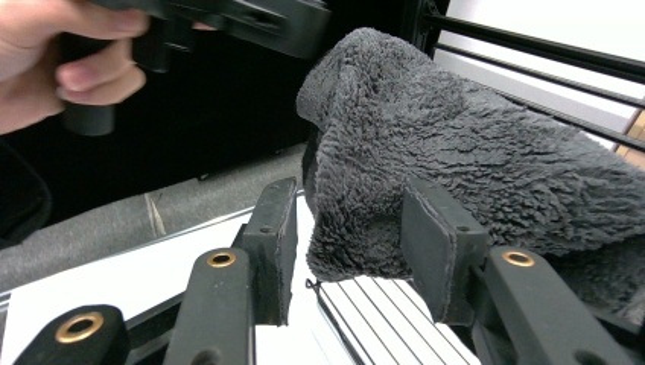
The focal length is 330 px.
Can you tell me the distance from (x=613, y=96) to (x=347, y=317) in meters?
1.20

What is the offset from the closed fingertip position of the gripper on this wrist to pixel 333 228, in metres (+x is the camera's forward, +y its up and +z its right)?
(0.013, -0.011, -0.004)

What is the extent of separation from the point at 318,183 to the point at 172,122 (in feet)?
4.21

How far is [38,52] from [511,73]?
4.882 ft

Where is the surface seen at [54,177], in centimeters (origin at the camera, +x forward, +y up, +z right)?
(115.6, 1.8, -94.4)

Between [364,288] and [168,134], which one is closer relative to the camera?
[364,288]

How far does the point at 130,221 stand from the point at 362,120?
148.3 cm

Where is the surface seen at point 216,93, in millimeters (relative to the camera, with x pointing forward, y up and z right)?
(1270, 341, -404)

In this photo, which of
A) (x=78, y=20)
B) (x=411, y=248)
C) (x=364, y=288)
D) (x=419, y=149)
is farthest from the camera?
(x=364, y=288)

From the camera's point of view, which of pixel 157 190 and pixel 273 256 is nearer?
pixel 273 256

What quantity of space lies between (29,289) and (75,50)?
1.088 ft

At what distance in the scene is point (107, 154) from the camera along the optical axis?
1203mm

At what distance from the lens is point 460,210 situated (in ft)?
0.27

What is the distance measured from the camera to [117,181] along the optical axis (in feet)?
4.21

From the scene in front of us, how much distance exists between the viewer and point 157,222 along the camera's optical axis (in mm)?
1357

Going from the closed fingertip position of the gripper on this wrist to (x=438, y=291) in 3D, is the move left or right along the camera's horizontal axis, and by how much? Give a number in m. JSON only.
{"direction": "right", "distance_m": 0.019}

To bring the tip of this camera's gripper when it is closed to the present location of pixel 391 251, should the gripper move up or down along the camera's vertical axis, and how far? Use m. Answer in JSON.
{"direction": "down", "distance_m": 0.019}

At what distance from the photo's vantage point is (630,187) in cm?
8.5

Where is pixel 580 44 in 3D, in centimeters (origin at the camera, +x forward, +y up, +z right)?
(106.5, 44.6, 83.9)

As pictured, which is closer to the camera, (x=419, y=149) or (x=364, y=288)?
(x=419, y=149)

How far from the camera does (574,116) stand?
3.799 ft

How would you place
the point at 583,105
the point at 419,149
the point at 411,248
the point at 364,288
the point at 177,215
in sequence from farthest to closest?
the point at 177,215 → the point at 583,105 → the point at 364,288 → the point at 419,149 → the point at 411,248

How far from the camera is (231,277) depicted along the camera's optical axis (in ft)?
0.21

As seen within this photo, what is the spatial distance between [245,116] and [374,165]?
1.35 metres

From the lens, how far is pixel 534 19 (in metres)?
1.15

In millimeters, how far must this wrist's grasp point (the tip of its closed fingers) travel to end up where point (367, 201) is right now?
10

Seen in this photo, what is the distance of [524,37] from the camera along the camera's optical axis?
0.96 m
